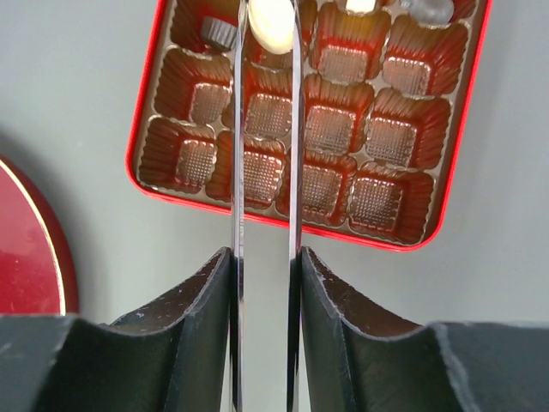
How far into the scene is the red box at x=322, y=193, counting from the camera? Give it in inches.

The red box at x=322, y=193 appears at a camera distance of 9.3 inches.

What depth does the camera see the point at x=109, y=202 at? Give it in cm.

The point at x=109, y=202 sits 25.8 centimetres from the camera.

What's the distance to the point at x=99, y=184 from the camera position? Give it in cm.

The point at x=99, y=184 sits 25.9 centimetres from the camera.

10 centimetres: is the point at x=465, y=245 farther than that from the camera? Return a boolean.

True

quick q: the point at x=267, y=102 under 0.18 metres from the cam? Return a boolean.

False

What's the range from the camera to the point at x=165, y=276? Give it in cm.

Measured from the camera, the point at x=165, y=276 is 25.4 centimetres away.

